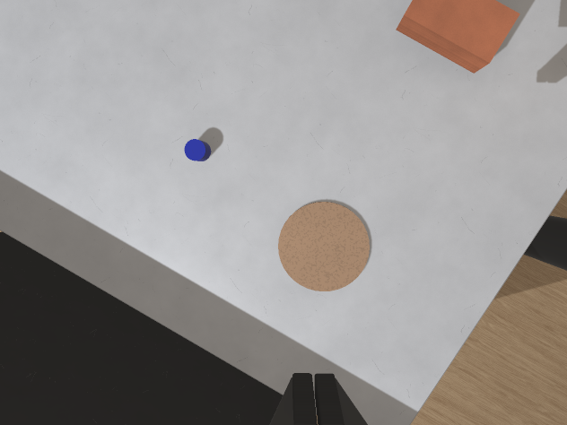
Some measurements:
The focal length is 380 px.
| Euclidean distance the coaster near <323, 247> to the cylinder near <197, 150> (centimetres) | 17 |
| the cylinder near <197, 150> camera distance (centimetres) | 40 |
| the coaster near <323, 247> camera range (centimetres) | 41 |
